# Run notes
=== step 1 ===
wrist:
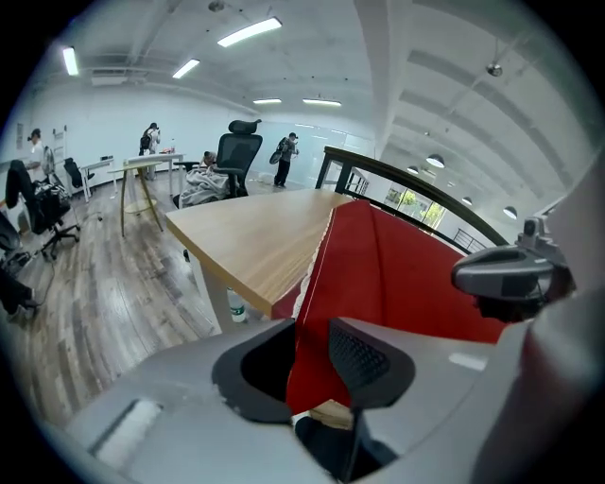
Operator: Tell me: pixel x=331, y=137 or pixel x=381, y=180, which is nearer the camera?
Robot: Of pixel x=331, y=137 and pixel x=381, y=180, nearest the camera position is pixel x=331, y=137.
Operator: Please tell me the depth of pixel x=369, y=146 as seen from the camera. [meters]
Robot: Pixel x=369, y=146 sits 4.21 metres from the camera.
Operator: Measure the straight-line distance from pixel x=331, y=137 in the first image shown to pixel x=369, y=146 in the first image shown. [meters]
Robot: The segment joining pixel x=331, y=137 in the first image shown and pixel x=369, y=146 in the first image shown has a length of 1.45 metres.
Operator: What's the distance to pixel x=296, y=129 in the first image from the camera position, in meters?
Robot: Relative to the camera, pixel x=296, y=129 in the first image sits at a depth of 4.90 metres.
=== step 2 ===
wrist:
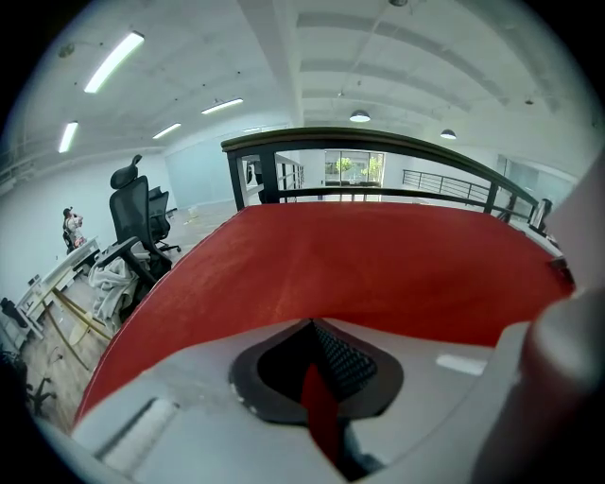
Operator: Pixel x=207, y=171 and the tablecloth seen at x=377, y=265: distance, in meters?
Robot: Pixel x=207, y=171 and the tablecloth seen at x=377, y=265 sit about 6.48 metres from each other.
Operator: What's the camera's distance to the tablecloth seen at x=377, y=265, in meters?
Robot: The tablecloth seen at x=377, y=265 sits 0.17 metres from the camera.
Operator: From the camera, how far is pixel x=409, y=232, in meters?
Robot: The camera is separated from pixel x=409, y=232 by 0.26 metres.
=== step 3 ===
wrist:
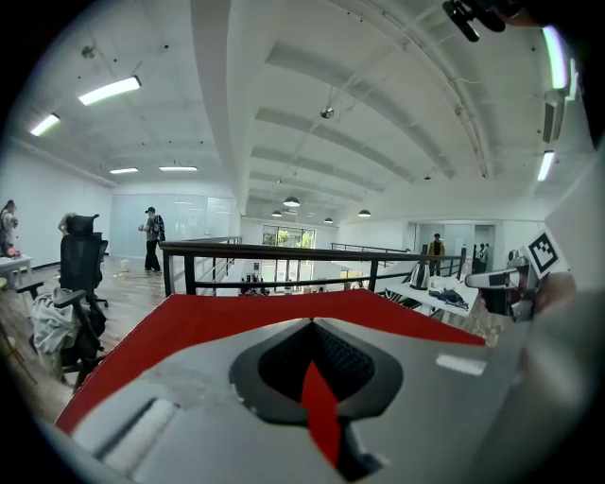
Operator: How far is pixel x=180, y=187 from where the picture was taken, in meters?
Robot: The distance from the camera to pixel x=180, y=187 is 3.99 metres.
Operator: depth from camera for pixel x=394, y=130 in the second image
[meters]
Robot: The camera sees pixel x=394, y=130 in the second image at a depth of 4.82 metres.
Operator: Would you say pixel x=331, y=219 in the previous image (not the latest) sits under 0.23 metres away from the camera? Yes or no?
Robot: No
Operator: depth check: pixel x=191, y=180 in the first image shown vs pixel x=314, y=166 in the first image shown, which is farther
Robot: In terms of distance to the camera, between pixel x=191, y=180 in the first image shown and pixel x=314, y=166 in the first image shown the larger belongs to pixel x=314, y=166 in the first image shown.
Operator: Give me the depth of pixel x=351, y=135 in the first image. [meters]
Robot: Pixel x=351, y=135 in the first image lies at roughly 4.27 metres from the camera.
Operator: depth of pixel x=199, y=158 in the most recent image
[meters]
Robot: The distance between the lens and pixel x=199, y=158 in the most recent image is 3.71 metres.
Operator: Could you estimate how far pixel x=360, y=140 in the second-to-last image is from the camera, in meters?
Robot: The distance from the camera to pixel x=360, y=140 in the second-to-last image is 0.45 metres.
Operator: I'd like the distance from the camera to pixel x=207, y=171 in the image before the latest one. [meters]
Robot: Relative to the camera, pixel x=207, y=171 in the image before the latest one sits at a depth of 4.42 metres.
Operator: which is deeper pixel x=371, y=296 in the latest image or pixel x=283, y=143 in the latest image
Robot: Given pixel x=371, y=296 in the latest image and pixel x=283, y=143 in the latest image, the farther one from the lens is pixel x=283, y=143 in the latest image.
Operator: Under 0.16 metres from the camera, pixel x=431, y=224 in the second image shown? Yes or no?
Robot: No
